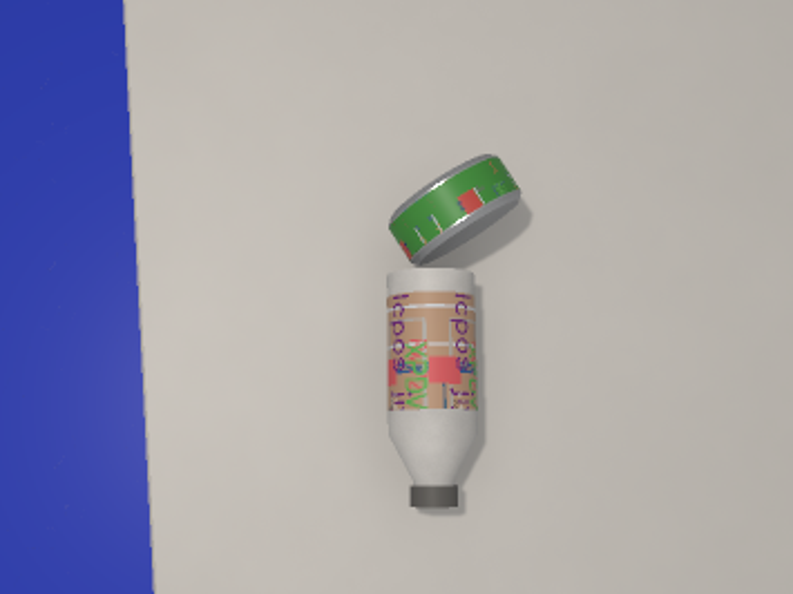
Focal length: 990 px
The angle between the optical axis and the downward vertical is 10°.
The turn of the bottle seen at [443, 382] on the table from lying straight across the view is 89°.
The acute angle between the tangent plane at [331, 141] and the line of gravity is 90°.
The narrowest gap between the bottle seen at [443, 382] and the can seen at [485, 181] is 5 mm.
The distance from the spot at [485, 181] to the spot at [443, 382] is 126 mm.
